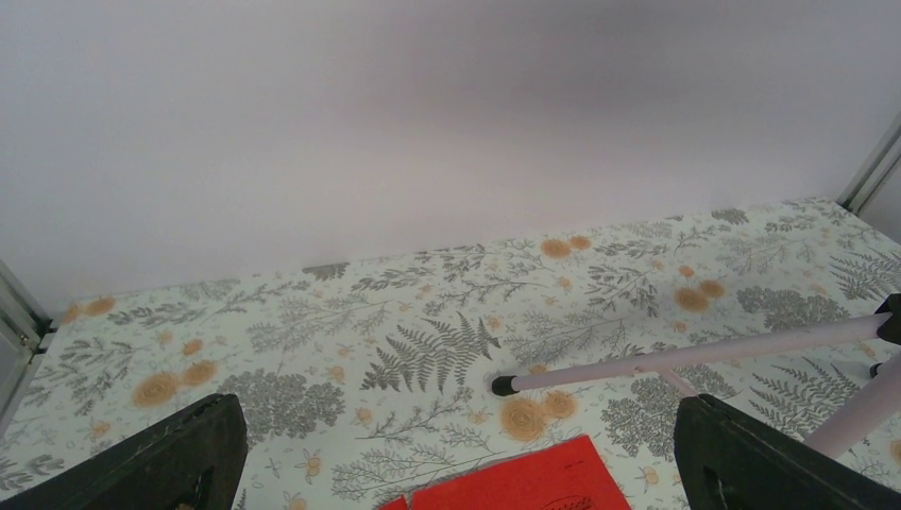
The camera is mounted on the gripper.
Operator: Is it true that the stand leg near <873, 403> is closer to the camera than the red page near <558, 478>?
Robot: yes
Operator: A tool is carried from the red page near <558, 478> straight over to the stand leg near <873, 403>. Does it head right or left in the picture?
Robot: right
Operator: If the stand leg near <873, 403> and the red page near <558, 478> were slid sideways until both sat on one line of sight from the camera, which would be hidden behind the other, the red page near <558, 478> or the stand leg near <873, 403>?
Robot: the red page
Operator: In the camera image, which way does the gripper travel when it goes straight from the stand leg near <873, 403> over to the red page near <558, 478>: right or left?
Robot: left
